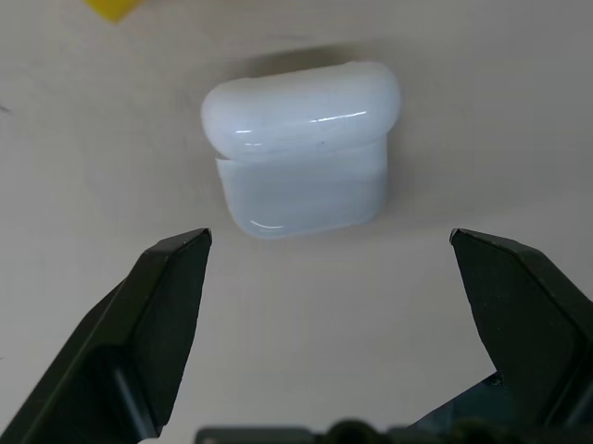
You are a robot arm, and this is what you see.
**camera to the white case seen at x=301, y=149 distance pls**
0.095 m.

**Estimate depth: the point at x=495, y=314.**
0.084 m.

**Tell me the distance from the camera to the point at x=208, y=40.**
0.096 m.

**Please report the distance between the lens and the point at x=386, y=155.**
0.107 m.

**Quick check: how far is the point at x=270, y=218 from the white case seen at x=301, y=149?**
0.024 m.

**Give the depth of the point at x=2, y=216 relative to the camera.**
0.109 m.

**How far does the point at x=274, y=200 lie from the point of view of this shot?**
0.106 m.

